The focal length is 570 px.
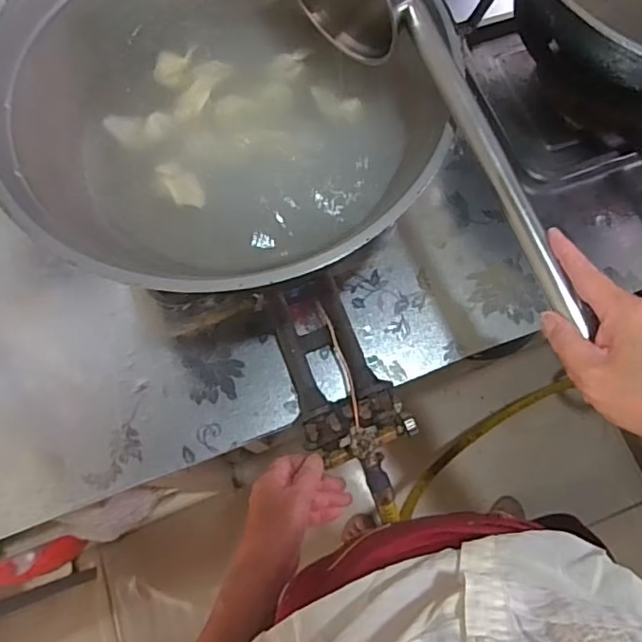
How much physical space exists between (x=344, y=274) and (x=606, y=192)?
35.4 cm

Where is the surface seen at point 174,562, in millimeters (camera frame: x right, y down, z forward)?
(-317, 530, 1345)

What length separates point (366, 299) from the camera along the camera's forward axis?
650 mm

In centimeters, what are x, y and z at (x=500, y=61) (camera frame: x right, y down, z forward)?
(24.8, -35.9, 73.9)

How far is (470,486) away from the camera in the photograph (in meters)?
1.297

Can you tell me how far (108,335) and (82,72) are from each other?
27.4cm

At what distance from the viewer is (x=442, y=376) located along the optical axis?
1.362m

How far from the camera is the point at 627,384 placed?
33.5 cm

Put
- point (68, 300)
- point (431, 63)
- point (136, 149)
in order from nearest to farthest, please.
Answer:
1. point (431, 63)
2. point (136, 149)
3. point (68, 300)

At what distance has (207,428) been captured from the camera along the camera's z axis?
0.618 m

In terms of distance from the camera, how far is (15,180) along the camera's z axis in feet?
1.479

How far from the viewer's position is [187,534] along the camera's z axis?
1.368 meters

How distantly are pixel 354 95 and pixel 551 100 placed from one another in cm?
32.4

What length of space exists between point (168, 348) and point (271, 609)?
293 millimetres

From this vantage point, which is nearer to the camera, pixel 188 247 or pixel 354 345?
pixel 188 247

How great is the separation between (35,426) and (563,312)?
0.538m

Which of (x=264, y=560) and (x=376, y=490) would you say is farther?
(x=376, y=490)

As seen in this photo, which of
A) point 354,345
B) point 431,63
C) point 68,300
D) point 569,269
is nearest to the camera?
point 569,269

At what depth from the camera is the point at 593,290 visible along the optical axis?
35.3cm

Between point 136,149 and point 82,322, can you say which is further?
point 82,322

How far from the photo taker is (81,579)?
1.250 m

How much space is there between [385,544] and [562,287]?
0.254 m

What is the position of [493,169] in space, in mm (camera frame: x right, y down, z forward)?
(127, -112, 399)
